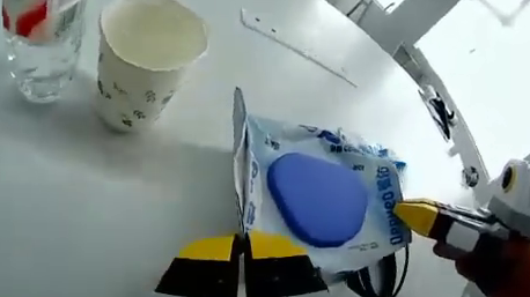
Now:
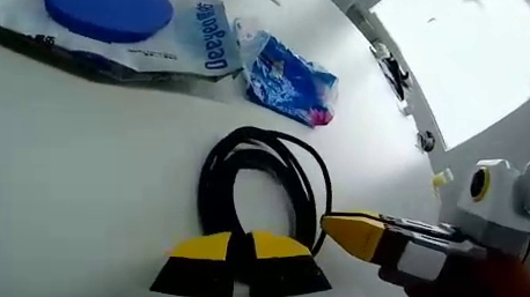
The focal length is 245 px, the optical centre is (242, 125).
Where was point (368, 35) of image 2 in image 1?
[414, 74]
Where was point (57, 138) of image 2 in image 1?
hidden
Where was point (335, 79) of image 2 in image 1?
[404, 165]
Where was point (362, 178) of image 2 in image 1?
hidden
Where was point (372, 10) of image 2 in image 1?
[416, 46]
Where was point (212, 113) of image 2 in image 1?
hidden
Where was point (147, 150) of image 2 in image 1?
hidden
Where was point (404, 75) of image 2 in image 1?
[450, 115]
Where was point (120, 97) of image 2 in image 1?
hidden
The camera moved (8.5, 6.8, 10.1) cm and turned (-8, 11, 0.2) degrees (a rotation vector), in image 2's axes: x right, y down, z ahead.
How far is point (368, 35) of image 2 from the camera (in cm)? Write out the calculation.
Same point in image 1: (414, 74)
Lens distortion: too large to triangulate
Estimated depth: about 208.4 cm
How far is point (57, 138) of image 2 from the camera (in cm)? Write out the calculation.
Same point in image 1: hidden, so can't triangulate
Estimated depth: about 9.4 cm
